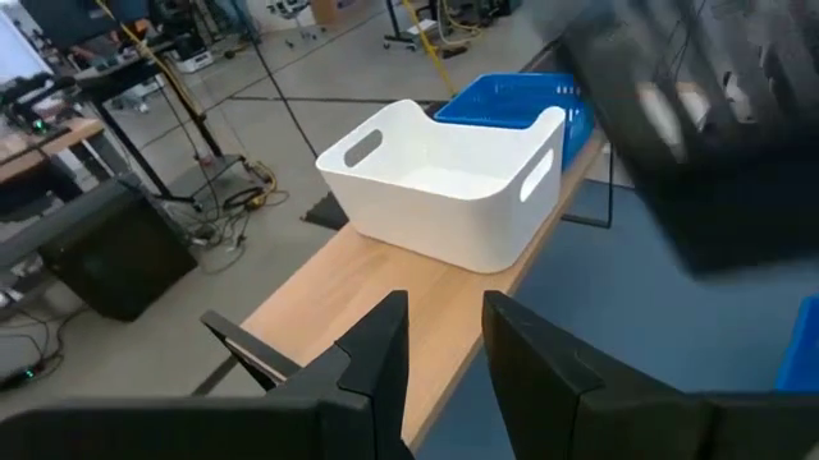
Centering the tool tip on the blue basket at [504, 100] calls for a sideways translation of 3.9 inches right.
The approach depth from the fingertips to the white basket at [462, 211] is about 7.4 inches.
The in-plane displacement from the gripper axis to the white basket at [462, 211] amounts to 1.0 inches right and 1.2 inches down.
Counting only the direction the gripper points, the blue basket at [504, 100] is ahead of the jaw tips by 17.0 inches.
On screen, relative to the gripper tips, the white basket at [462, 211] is higher.
